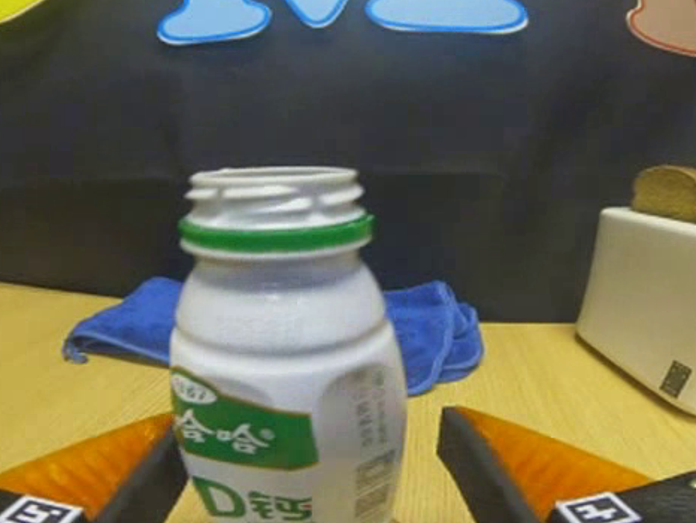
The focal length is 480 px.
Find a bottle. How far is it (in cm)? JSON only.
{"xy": [289, 371], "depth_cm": 10.2}
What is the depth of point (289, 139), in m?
0.445
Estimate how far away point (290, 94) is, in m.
0.432
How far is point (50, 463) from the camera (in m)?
0.098
